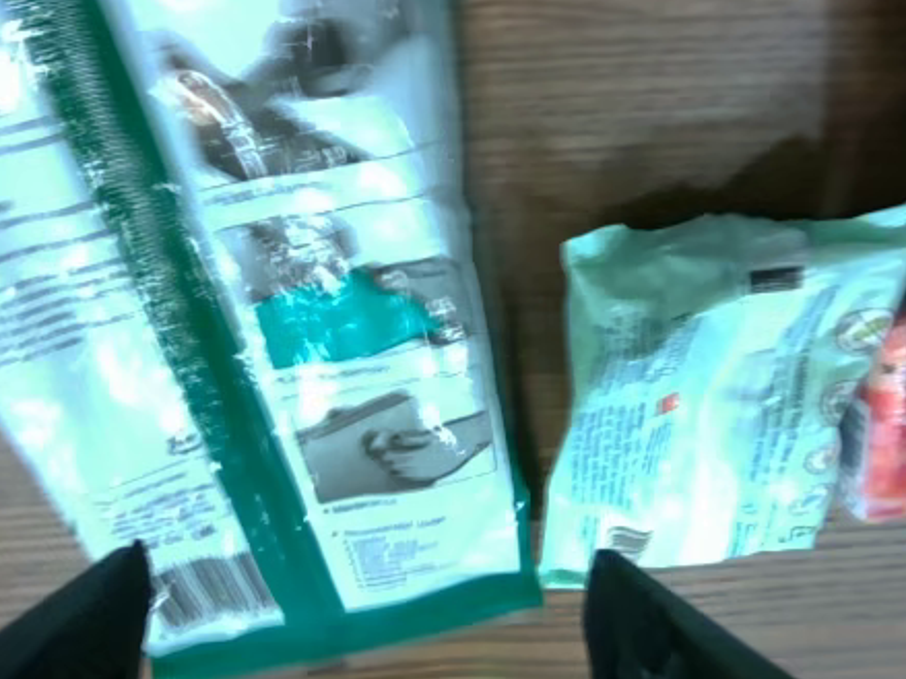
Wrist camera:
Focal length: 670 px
In camera terms, does the TCP go up or down to point at the package at x=729, y=306?
up

Left or right: where is the package at x=729, y=306 relative to the jaws?
right

Along the approach axis only, how far from the fingertips to the package at x=729, y=306, in inches?
2.6 inches

